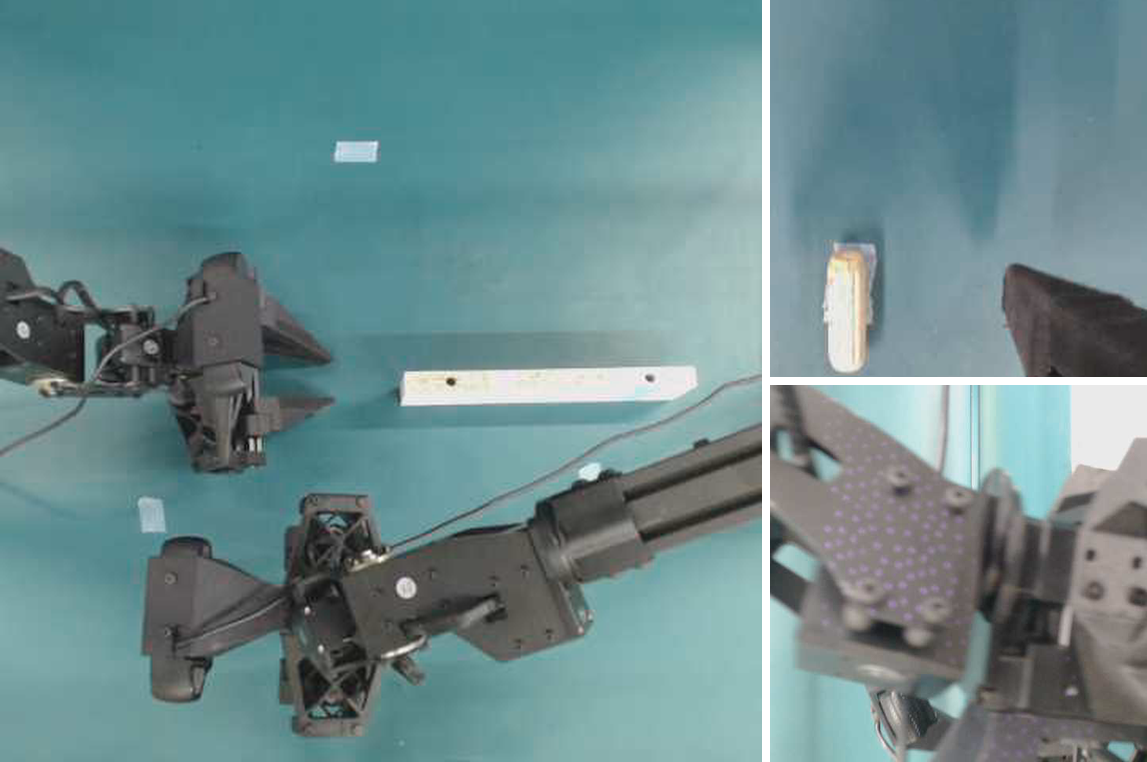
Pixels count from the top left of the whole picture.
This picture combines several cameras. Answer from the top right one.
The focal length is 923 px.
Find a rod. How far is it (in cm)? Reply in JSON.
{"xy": [847, 311], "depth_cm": 15.8}
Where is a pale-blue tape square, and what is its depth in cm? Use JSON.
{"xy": [864, 271], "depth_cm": 15.6}
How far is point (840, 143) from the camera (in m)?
0.155
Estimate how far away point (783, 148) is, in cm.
15.5
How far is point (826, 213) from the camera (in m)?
0.159
